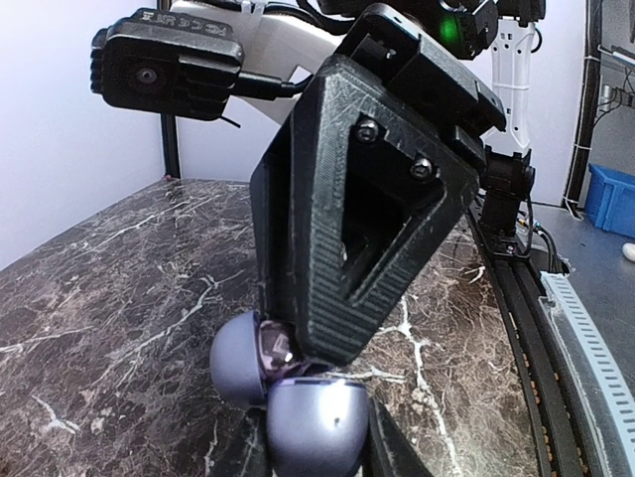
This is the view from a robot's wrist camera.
What's the z-distance of point [359, 334] from the camera? No need to be exact. 8 cm
How far off is point [146, 388] from whoever took this picture? No need to be exact. 24 cm
how far away is point [359, 334] from point [417, 428]
No need to be exact. 19 cm
So which is further, point [143, 30] or point [560, 53]? point [560, 53]
Looking from the camera, how much further away is point [66, 158] than point [522, 255]? No need to be exact. 11 cm
what depth is point [417, 428] at
No need to be exact. 22 cm
